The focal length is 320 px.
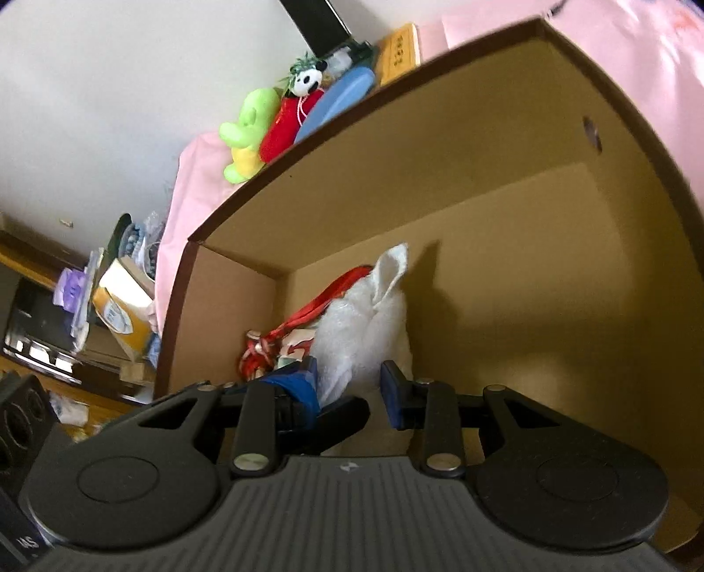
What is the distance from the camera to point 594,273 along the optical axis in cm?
14.2

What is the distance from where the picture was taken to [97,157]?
70.9cm

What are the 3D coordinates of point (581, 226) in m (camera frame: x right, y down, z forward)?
(0.134, -0.036, 0.155)

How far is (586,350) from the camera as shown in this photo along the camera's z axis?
0.439 feet

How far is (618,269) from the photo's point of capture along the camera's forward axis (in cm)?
13.3

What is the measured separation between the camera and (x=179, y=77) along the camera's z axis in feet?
1.634

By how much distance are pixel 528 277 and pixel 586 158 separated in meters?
0.086

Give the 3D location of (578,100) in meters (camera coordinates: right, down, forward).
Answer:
(0.109, -0.090, 0.110)

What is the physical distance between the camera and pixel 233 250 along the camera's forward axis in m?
0.291

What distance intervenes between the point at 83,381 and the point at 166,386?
3748 mm

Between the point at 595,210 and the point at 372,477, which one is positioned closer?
the point at 372,477

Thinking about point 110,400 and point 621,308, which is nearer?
point 621,308

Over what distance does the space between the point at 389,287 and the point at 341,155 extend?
0.090 meters

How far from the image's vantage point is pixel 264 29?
0.414 meters

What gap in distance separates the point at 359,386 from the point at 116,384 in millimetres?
3672

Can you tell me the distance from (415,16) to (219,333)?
1.706 ft

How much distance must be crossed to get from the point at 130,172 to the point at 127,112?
259 millimetres

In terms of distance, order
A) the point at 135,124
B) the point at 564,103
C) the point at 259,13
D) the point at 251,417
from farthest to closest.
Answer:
the point at 135,124 > the point at 259,13 > the point at 564,103 > the point at 251,417

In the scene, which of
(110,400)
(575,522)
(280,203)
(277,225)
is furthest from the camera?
(110,400)

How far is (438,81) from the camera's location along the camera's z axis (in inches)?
5.44

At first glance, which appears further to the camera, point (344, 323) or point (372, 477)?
point (344, 323)

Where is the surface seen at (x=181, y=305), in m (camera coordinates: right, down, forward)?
(-0.144, 0.015, 0.254)

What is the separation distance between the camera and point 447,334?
19.5 cm
